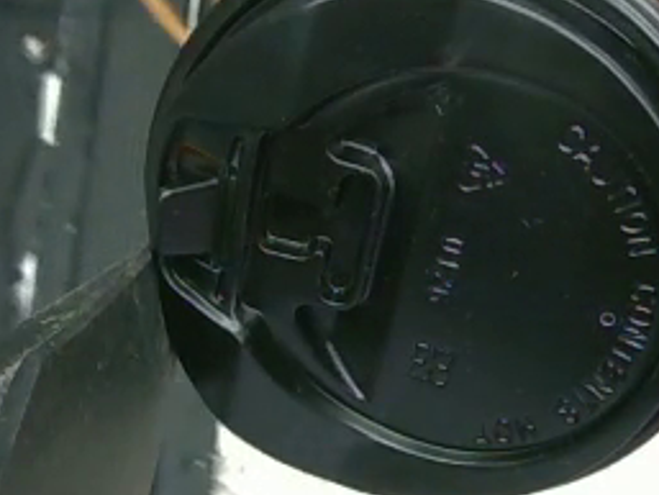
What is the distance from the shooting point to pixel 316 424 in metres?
0.15

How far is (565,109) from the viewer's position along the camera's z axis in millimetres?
124

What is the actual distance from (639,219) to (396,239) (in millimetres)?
33

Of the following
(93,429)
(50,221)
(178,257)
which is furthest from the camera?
(50,221)

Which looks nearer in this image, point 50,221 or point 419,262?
point 419,262

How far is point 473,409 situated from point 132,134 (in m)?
0.42

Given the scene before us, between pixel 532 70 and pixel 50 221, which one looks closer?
pixel 532 70

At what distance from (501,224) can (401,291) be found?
1.7 cm

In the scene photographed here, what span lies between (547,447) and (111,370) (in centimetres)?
6.1

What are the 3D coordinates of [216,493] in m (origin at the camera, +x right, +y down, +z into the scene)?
(-0.052, 0.117, 0.513)

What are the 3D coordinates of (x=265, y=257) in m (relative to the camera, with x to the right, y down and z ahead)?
(-0.008, 0.001, 0.141)

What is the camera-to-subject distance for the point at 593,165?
12.6cm

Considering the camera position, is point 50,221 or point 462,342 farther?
point 50,221

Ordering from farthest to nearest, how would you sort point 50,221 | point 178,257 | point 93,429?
point 50,221
point 178,257
point 93,429

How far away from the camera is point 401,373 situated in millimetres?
145

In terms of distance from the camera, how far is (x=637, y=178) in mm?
124

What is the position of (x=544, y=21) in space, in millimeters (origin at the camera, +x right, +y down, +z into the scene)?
(26, -28, 120)

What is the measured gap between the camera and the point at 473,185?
132mm

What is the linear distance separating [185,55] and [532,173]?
0.160ft

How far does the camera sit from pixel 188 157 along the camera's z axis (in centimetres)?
13.8

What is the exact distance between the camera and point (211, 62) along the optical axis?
0.434 feet

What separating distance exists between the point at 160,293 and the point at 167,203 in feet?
0.05

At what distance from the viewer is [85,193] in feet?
1.77
